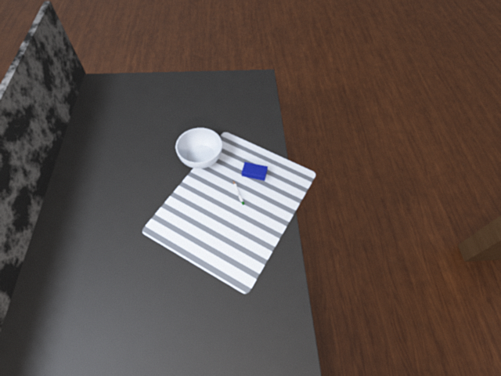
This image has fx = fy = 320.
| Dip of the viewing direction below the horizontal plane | 58 degrees |
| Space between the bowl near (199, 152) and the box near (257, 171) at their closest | 8.4 centimeters |
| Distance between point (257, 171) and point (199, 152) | 22.3 centimeters |
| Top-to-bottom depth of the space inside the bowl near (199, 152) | 5.7 centimeters |
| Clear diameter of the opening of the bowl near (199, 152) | 14.3 centimeters |
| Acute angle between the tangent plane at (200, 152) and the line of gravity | 90 degrees |
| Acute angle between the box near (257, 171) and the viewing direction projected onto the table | 79 degrees |
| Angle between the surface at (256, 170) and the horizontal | 1 degree |
